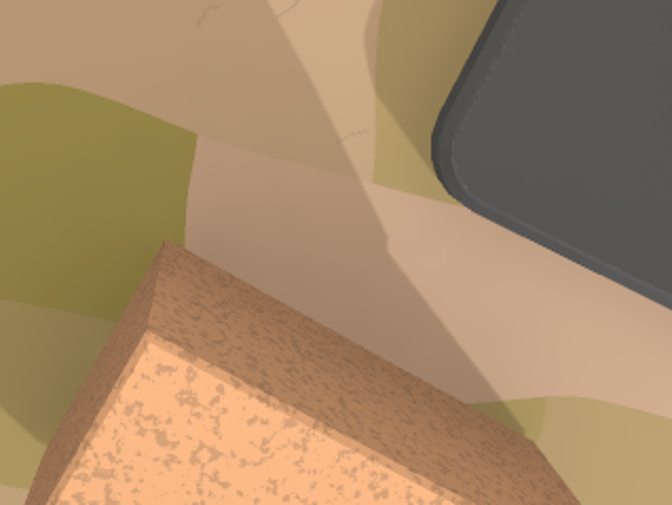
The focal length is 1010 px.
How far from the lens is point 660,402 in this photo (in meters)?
0.161

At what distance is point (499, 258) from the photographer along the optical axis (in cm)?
15.2

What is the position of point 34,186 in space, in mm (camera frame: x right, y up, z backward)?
(-43, 9, -142)

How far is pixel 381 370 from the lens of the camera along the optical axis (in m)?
0.144

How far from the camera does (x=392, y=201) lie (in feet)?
0.487

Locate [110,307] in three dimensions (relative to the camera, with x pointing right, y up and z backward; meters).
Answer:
(-0.033, -0.008, -0.147)

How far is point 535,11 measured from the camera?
0.448 ft

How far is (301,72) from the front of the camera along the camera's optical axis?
0.469 feet

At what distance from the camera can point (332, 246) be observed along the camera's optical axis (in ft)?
0.488

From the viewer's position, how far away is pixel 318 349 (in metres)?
0.135

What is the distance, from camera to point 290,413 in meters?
0.105

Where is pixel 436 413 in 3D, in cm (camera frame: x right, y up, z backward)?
(1.4, -2.2, -14.0)
